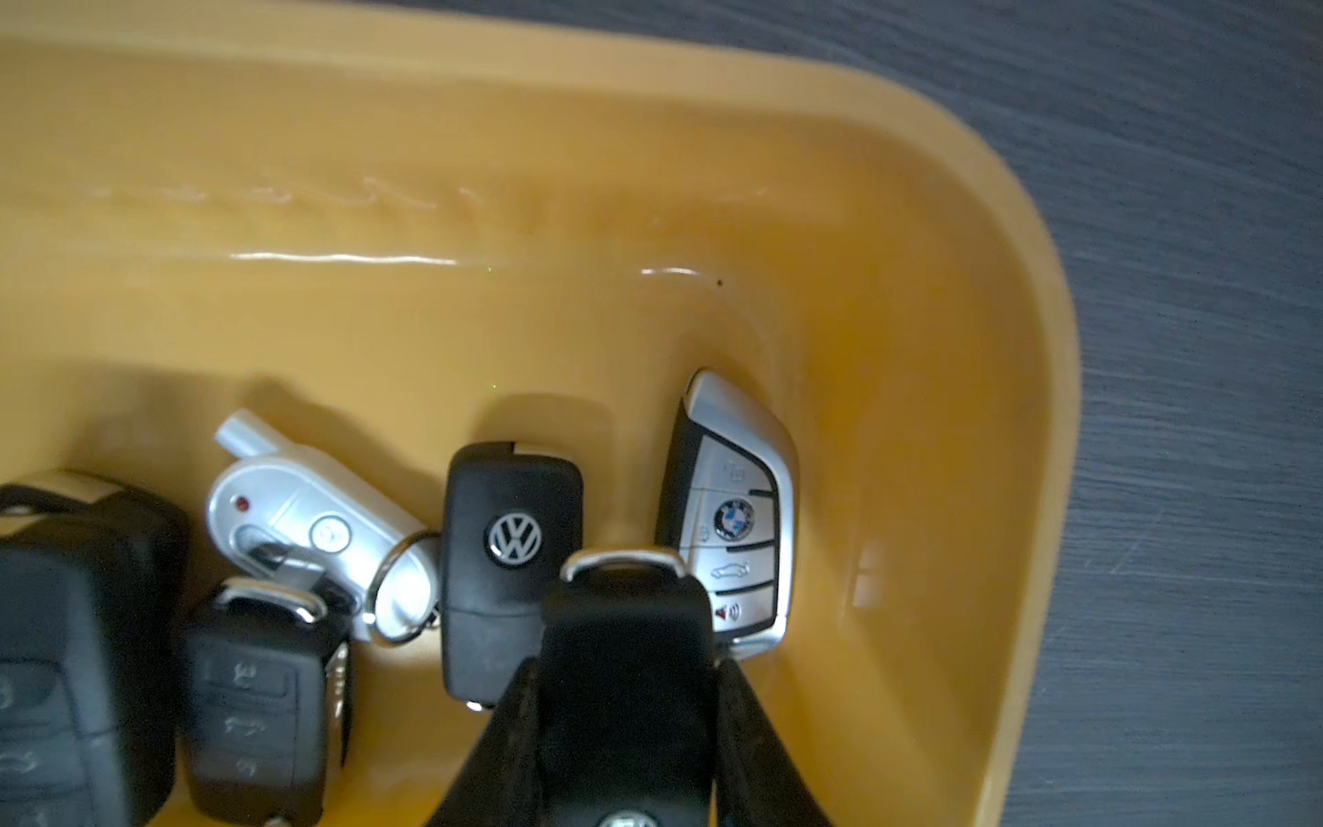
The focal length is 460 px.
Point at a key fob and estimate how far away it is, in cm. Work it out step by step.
Position in the image: (732, 466)
Edge pixels: (659, 510), (795, 517)
Size in pixels = sqrt((795 - 659)**2 + (517 - 510)**2) = 136 px
Actual size ~ 3.6 cm
Depth = focal length * actual size / size in pixels = 460 * 3.6 / 136 = 12.2 cm
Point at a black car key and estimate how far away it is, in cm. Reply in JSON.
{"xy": [264, 639], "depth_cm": 9.9}
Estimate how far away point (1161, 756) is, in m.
0.188
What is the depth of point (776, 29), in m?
0.115
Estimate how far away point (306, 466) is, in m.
0.103
